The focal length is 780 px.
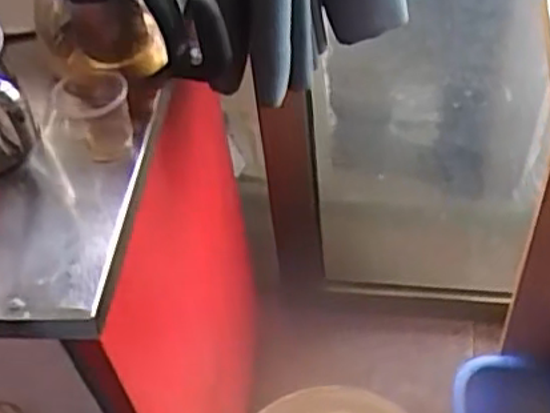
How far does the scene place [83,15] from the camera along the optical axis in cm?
62.6

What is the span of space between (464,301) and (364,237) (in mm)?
259

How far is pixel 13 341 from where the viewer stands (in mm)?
552

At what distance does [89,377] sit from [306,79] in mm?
320

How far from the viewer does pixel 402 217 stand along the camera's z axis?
1415mm

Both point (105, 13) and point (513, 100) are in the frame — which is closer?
point (105, 13)

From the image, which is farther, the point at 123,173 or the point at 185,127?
the point at 185,127

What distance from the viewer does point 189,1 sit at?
622 mm

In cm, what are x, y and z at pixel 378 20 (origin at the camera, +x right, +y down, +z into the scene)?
(9.8, -17.5, 72.1)

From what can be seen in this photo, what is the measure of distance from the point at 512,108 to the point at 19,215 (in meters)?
0.65

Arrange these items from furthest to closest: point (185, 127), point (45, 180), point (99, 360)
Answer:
point (185, 127) > point (45, 180) > point (99, 360)

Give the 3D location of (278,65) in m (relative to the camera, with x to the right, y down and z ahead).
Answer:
(0.005, -0.126, 0.699)

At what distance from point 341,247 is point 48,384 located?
3.024 ft

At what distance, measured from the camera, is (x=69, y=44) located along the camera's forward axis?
662 mm

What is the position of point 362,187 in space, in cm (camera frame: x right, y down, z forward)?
(16.0, -3.5, 138.8)

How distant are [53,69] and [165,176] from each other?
0.28m

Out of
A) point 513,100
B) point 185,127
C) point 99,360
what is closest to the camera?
point 99,360

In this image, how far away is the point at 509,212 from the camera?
1.35 meters

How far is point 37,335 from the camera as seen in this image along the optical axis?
0.54m

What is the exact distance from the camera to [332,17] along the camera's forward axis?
0.80 meters

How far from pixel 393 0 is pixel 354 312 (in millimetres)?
763

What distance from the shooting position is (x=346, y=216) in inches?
56.58

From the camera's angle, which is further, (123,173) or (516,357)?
(516,357)
